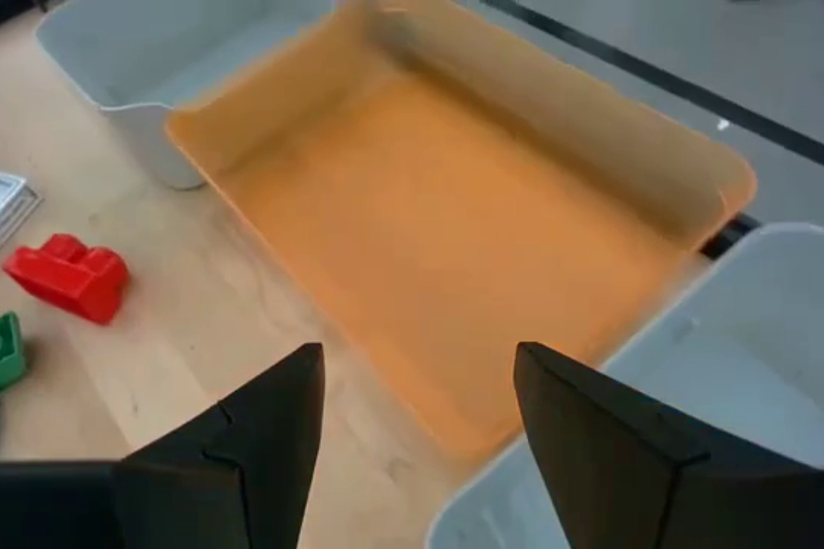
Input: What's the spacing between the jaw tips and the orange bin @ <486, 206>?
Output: 8.2 inches
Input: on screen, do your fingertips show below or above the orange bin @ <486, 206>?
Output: below
